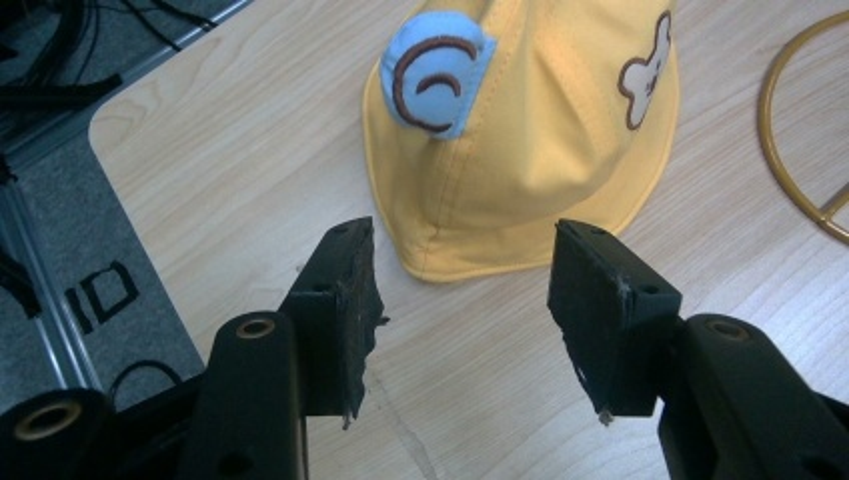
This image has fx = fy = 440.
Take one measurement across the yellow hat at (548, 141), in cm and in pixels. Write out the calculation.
Real size ≈ 18.5 cm
Edges: (365, 141), (671, 141)
Apparent size = 671 − 365 = 306 px
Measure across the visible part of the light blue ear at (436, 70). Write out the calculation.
Real size ≈ 3.8 cm
Edges: (384, 51), (480, 87)
Apparent size = √((480 − 384)² + (87 − 51)²) = 103 px
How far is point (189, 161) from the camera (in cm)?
29.6
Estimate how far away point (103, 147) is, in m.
0.307
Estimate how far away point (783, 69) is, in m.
0.261
